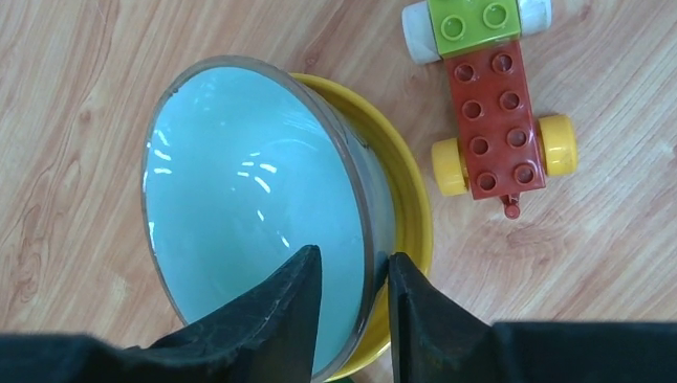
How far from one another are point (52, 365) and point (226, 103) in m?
0.14

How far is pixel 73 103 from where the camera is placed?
0.989 feet

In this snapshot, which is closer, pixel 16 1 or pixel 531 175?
pixel 531 175

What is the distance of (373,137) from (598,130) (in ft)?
0.37

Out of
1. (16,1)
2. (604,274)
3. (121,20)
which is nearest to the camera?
(604,274)

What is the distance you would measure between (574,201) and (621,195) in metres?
0.02

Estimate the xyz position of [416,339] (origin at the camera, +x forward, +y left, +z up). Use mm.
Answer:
(73, -13, -25)

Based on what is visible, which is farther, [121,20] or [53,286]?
[53,286]

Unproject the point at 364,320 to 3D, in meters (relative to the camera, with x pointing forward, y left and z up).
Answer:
(0.139, -0.008, -0.040)

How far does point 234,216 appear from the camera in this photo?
0.605 ft

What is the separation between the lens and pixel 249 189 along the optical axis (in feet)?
0.59

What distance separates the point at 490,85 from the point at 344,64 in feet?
0.27

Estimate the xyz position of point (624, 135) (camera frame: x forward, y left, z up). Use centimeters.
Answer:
(19.9, -13.2, 2.6)

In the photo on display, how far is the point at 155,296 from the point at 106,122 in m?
0.12

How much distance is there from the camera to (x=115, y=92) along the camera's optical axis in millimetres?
289

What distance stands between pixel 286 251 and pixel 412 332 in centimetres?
10.7

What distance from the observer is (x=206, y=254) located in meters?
0.19

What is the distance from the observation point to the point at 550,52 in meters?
0.20

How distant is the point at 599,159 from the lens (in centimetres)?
20.4

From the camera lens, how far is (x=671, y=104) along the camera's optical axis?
190 mm

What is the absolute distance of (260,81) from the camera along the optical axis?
150 millimetres

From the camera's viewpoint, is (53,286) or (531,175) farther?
(53,286)

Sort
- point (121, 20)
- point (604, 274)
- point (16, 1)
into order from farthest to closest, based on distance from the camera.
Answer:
1. point (16, 1)
2. point (121, 20)
3. point (604, 274)
